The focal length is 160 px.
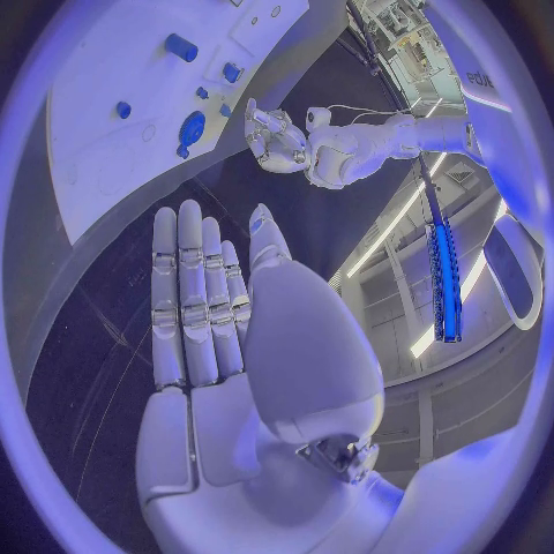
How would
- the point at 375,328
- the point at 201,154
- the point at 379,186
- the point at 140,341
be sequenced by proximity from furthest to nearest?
the point at 375,328
the point at 379,186
the point at 140,341
the point at 201,154

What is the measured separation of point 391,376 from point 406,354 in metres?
0.369

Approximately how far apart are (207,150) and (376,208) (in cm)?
139.7

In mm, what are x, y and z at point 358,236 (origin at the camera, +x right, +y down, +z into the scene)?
(778, -292, 1259)

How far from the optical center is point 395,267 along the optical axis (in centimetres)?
206.7

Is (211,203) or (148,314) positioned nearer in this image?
(148,314)

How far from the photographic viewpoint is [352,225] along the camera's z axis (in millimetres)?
1231

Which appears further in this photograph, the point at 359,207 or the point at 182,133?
the point at 359,207

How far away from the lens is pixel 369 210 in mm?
1175

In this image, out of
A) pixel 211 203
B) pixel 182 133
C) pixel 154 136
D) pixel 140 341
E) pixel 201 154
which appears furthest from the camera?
pixel 211 203

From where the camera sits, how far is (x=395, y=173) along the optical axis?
1.037 metres

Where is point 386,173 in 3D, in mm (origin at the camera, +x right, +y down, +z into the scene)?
(1011, -730, 1046)

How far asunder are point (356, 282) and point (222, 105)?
2816 mm

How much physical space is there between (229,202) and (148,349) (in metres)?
0.799

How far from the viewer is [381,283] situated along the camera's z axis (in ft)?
8.107

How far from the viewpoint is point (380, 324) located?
2.311 meters

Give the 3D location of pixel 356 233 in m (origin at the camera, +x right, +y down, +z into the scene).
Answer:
(0.753, -0.307, 1.256)

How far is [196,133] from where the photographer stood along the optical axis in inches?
9.04

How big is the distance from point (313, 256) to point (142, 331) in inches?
50.89

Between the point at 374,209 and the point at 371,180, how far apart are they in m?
0.211

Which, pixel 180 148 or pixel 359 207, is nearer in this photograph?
pixel 180 148

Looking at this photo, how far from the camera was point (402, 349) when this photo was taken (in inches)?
74.23

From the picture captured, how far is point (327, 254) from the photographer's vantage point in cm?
133.9
